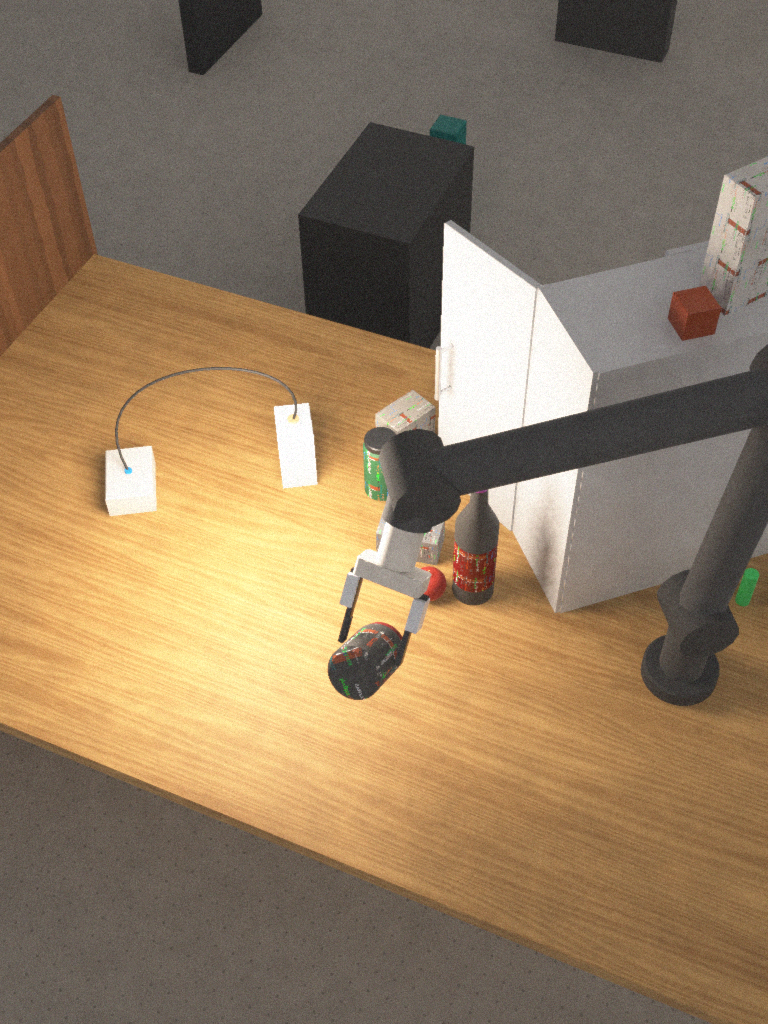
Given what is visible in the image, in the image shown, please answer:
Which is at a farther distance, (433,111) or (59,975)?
(433,111)

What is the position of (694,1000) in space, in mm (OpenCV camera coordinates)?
(448, 705, 1796)

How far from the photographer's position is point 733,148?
4.436 m

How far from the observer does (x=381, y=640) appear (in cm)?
188.5

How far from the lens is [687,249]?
1.961m

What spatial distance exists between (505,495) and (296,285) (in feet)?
6.192

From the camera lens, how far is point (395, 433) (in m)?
2.328

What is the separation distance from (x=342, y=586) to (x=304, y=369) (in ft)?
1.914

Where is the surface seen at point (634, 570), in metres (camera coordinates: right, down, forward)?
(0.445, 0.104, 2.211)

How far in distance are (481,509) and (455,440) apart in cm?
30.2

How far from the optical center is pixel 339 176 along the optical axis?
348.7 centimetres

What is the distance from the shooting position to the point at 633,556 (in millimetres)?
2175

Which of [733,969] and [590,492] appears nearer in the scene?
[733,969]

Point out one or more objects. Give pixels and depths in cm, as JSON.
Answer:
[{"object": "cylinder", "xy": [747, 587], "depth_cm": 219.9}, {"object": "bottle", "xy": [475, 551], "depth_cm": 213.0}]

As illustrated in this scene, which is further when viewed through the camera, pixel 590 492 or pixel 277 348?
pixel 277 348

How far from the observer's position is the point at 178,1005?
8.312ft

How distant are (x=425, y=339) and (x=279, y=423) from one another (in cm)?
143.6

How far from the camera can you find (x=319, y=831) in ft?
6.469
